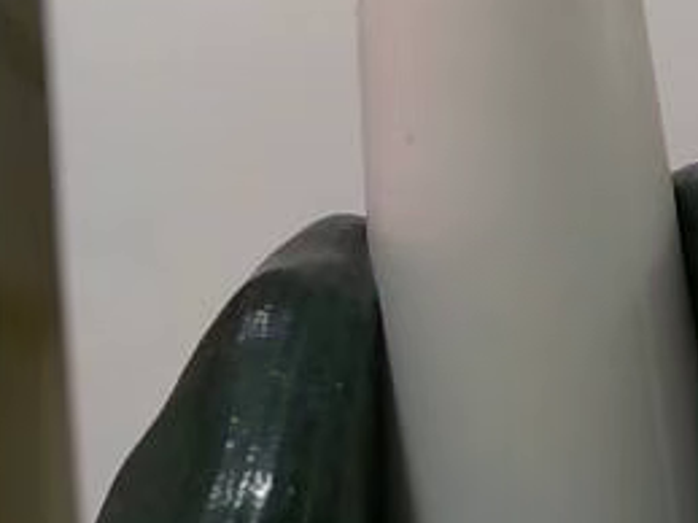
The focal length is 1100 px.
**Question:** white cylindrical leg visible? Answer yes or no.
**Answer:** Yes

